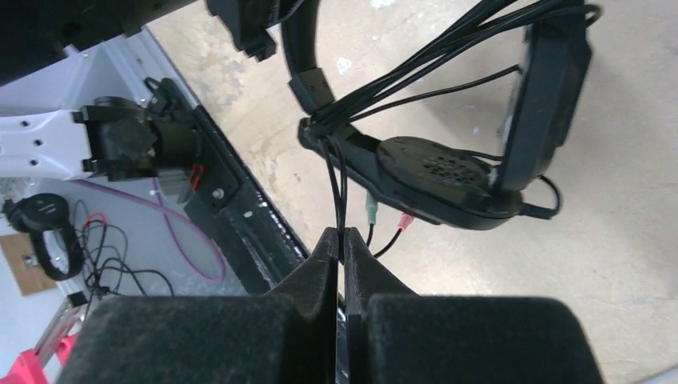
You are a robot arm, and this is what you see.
Point 4,134 lies at roughly 11 inches from the camera.
Of the two, point 653,256 and point 87,250, the farther is point 87,250.
From the look of it, point 396,34 is 13 inches from the camera.
The distance between the camera and point 153,272 comes out to 22 inches.
Point 41,193 lies at roughly 25 inches from the camera.
The distance between the camera and point 82,286 comes out to 27 inches.
The distance separating point 4,134 and point 153,272 is roughly 13 inches.
Taking depth into account, point 87,250 and point 396,34 are 26 inches apart.
